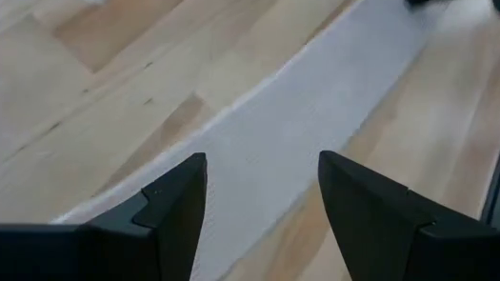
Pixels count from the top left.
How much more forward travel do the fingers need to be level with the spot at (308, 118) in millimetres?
107
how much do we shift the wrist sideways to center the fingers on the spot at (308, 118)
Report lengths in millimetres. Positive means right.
42
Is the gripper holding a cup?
No, there is no cup in the gripper.
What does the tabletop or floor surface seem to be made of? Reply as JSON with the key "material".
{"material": "wood"}
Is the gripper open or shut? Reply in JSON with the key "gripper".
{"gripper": "open"}
